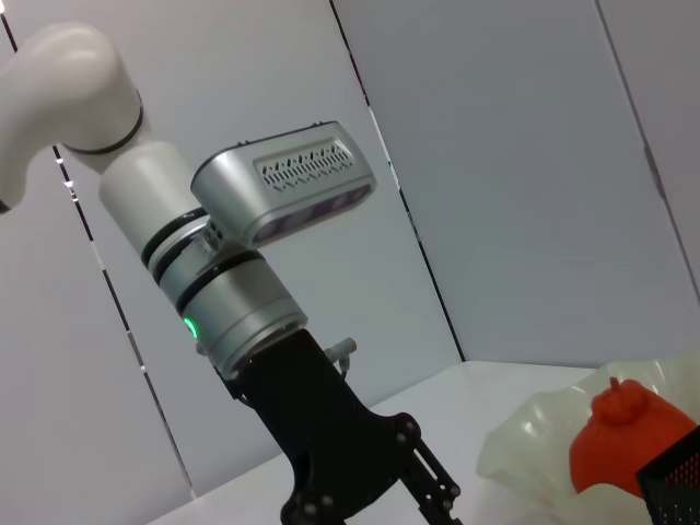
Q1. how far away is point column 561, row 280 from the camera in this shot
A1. approximately 73.6 cm

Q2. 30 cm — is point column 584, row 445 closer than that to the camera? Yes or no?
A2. no

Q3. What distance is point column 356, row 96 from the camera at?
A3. approximately 94.4 cm

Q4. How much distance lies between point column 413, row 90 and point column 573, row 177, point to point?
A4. approximately 26.4 cm

